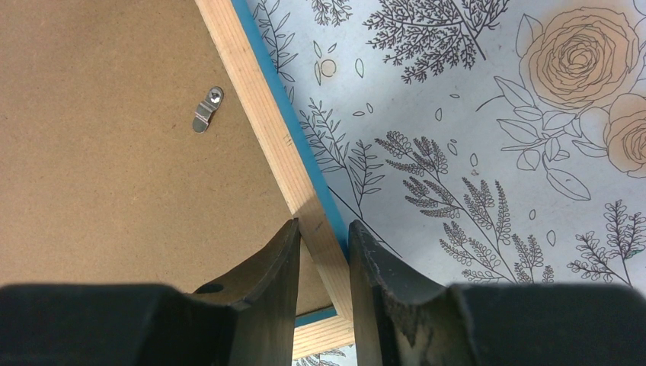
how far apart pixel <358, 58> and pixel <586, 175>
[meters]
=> Approx. 0.107 m.
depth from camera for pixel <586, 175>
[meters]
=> Approx. 0.134 m.
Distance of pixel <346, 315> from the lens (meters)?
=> Approx. 0.153 m.
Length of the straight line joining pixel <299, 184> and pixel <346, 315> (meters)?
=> Approx. 0.065 m.
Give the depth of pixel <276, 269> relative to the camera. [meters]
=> Approx. 0.088 m.
